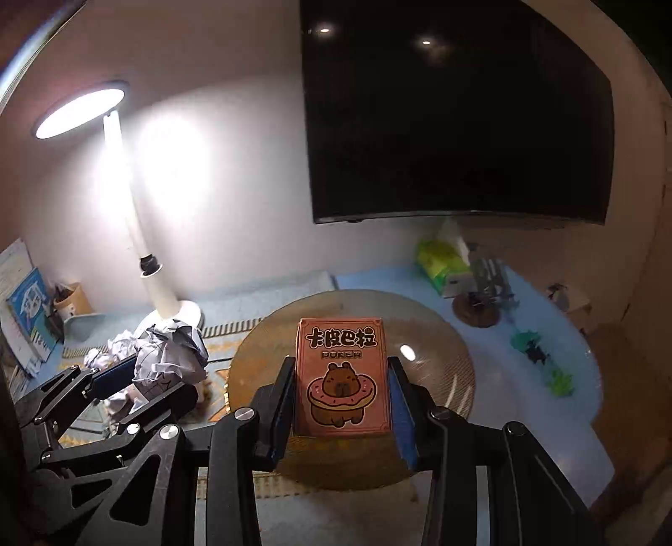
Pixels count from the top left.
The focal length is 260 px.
Operator: depth check: the spot at pixel (351, 265) vs the blue table at (525, 399), which is farther
Robot: The spot at pixel (351, 265).
Operator: Nearer to camera: the spot at pixel (390, 108), or the spot at pixel (353, 370)?
Robot: The spot at pixel (353, 370) is in front.
Operator: depth from camera for the spot at pixel (354, 209)
Robot: It's roughly 36.0 cm from the lens.
Operator: The spot at pixel (327, 292) — depth?
Robot: Approximately 36.5 cm.
